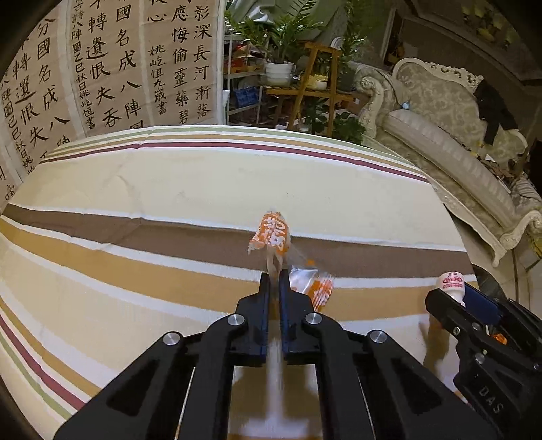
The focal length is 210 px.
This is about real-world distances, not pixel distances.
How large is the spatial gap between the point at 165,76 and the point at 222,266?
82.9 centimetres

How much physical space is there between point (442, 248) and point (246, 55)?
1502 mm

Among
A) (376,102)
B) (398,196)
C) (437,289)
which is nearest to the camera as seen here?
(437,289)

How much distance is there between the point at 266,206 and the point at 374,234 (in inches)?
3.80

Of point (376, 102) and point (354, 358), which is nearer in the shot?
point (354, 358)

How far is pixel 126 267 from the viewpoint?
122 mm

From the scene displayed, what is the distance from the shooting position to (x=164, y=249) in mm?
136

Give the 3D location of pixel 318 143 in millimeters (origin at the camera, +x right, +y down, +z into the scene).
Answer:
(59, -111, 253)

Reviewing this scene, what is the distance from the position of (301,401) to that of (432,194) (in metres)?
0.28

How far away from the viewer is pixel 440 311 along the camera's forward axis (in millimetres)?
94

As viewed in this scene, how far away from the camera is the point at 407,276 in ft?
0.46

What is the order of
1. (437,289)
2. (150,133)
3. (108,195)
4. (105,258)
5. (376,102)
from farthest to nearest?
(376,102) > (150,133) > (108,195) > (105,258) > (437,289)

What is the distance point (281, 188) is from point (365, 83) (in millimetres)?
1481

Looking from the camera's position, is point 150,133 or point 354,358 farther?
point 150,133

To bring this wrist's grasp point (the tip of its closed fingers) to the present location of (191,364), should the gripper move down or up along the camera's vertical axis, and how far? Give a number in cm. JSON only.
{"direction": "down", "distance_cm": 1.8}

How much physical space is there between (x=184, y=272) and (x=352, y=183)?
18.1 centimetres

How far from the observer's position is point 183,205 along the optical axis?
163 millimetres

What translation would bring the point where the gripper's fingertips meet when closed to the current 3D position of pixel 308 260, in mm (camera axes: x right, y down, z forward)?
(24, -12, 13)

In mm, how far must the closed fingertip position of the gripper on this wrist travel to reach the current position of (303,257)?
29

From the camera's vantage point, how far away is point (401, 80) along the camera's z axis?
129.7 cm

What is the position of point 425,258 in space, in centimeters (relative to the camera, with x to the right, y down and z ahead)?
(14.1, 2.8, 15.4)

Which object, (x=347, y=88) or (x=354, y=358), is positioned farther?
(x=347, y=88)

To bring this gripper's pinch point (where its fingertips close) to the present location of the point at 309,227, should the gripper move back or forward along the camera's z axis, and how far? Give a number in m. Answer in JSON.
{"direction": "forward", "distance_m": 0.032}

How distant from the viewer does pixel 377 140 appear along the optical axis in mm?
1292

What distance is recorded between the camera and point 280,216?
12.8 cm

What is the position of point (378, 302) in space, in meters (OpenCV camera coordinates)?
(0.074, 0.053, 0.126)

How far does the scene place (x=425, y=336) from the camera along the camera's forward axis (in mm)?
109
